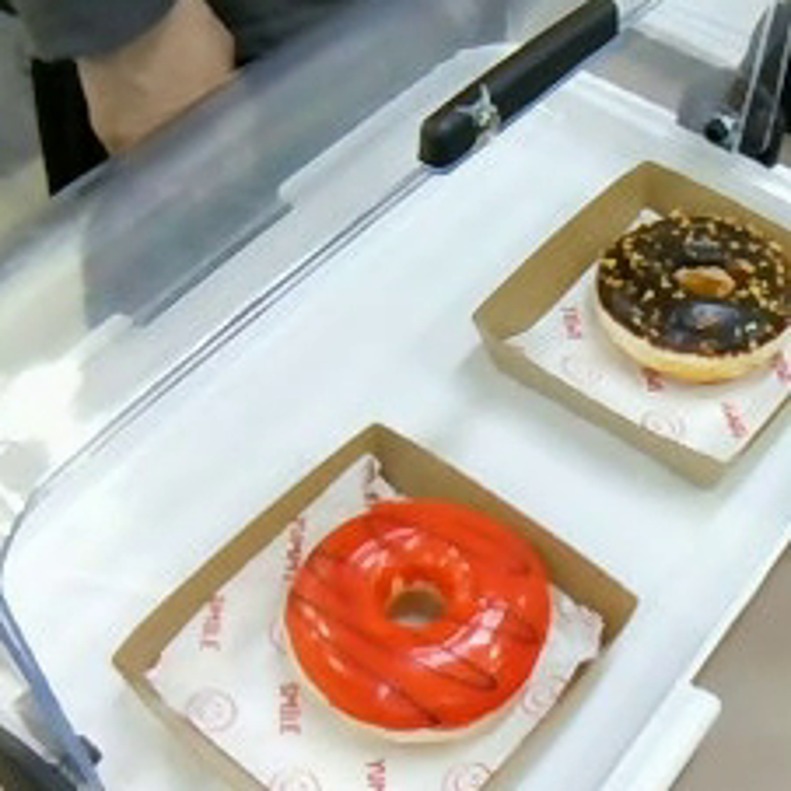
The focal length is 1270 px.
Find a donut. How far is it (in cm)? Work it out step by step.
Pixel: (421, 596)
Edge pixels: (312, 553), (525, 681)
Size in pixels = sqrt((525 - 312)^2 + (681 - 553)^2) = 249 px
Physical size: about 8.8 cm
Distance from the camera = focal length * physical size / size in pixels = 1270 * 8.8 / 249 = 44.9 cm
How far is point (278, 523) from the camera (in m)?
0.473
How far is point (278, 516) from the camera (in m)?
0.471
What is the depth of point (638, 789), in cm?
42.1
